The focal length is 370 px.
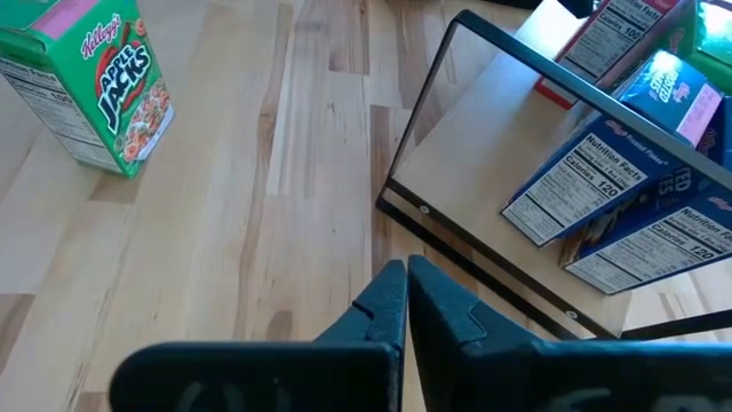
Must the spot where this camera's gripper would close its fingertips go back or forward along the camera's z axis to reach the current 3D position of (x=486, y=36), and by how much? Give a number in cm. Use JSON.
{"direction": "forward", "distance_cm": 5.1}

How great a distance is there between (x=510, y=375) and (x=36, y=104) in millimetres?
296

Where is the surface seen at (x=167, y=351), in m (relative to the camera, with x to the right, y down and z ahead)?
(-0.020, 0.014, 0.036)

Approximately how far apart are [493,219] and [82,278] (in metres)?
0.290

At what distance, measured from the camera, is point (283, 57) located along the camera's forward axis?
1.251ft

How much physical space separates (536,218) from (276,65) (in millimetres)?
284

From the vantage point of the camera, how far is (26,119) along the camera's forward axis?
0.958 ft

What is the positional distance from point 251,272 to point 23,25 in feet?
0.604

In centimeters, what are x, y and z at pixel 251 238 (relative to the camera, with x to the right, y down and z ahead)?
(-9.3, 2.4, 28.3)

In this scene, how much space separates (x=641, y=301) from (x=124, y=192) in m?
0.440

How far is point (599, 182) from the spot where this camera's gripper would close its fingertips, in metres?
0.157

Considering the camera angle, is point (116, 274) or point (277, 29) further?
point (277, 29)

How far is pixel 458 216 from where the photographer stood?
276 mm

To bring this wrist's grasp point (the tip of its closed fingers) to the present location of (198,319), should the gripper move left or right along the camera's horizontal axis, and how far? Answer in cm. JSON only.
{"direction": "left", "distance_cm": 12.8}

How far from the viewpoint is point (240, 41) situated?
37.9 cm

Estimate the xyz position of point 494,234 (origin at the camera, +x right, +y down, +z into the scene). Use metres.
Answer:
(0.091, 0.020, 0.275)

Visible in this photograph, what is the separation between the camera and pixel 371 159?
0.342 meters

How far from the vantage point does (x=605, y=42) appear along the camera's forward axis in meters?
0.309

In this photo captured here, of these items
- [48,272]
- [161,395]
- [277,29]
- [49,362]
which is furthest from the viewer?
[277,29]

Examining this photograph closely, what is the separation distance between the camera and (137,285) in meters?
0.251

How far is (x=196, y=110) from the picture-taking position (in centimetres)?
32.9

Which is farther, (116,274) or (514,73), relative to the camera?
(514,73)

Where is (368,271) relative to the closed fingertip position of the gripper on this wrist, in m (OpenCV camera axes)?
(-0.013, 0.032, 0.181)

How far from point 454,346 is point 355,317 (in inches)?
0.72

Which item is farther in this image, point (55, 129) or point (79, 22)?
point (55, 129)

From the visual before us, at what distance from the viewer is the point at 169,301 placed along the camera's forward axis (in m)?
0.250

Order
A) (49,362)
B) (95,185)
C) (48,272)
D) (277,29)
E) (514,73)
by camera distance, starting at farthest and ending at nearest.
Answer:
(277,29), (514,73), (95,185), (48,272), (49,362)
